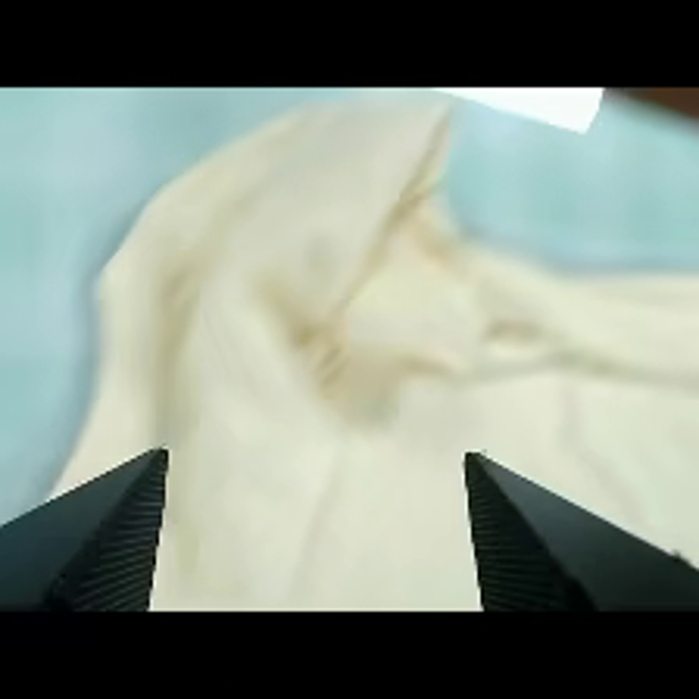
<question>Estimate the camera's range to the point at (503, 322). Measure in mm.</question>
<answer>approx. 428 millimetres</answer>
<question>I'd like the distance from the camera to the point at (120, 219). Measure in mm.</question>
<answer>approx. 334 millimetres</answer>
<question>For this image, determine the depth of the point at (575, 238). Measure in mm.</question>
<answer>approx. 456 millimetres</answer>
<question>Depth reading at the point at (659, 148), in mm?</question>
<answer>approx. 491 millimetres</answer>
